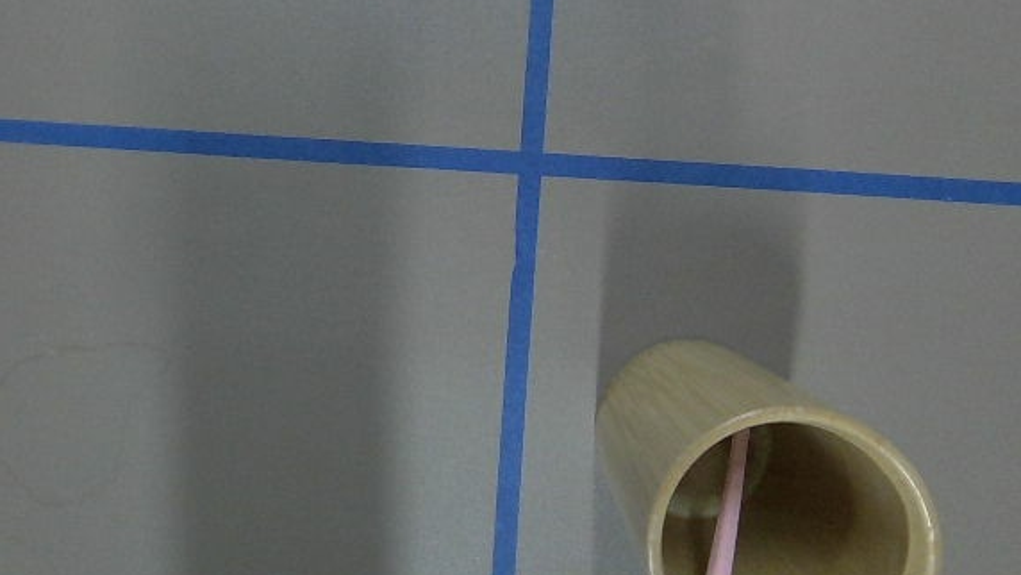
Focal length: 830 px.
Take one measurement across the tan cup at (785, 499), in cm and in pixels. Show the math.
True size ≈ 9.1 cm
Endpoints: (616, 499), (929, 499)
Size in the image = 929 - 616 = 313 px
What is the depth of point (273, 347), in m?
0.36
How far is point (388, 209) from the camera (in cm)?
35.6
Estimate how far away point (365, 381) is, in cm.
35.7
